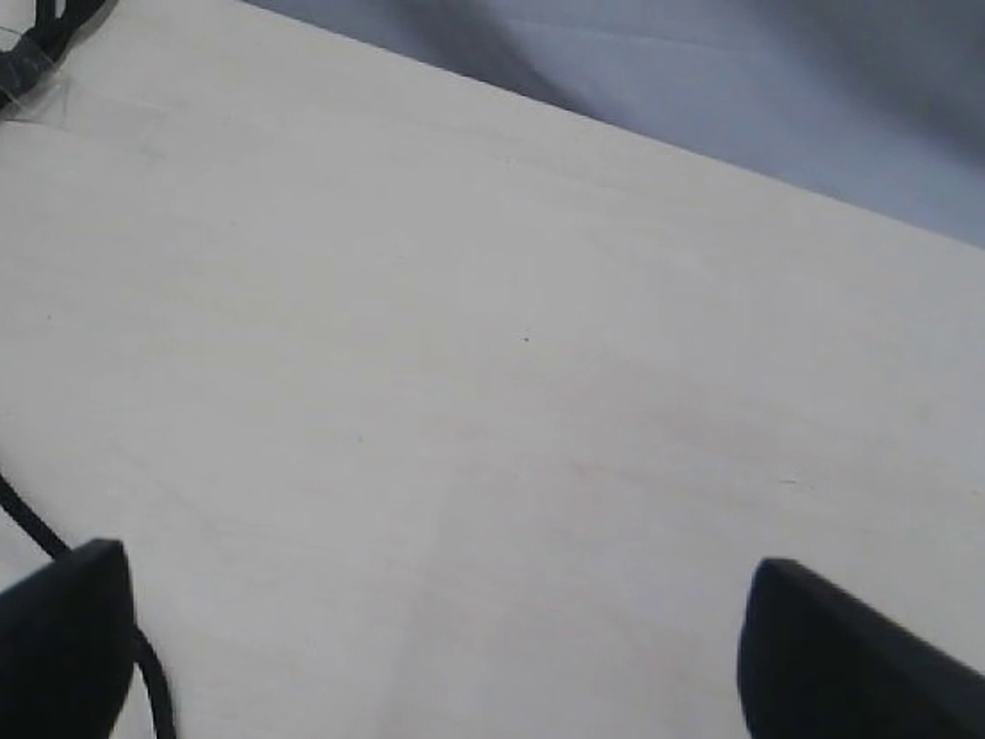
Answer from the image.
Question: Quick one: gripper-relative move to the small grey clip at (2, 66), all three components? Roughly is fine. Say it as you would aloud.
Answer: left eighteen centimetres, up seven centimetres, forward thirty-three centimetres

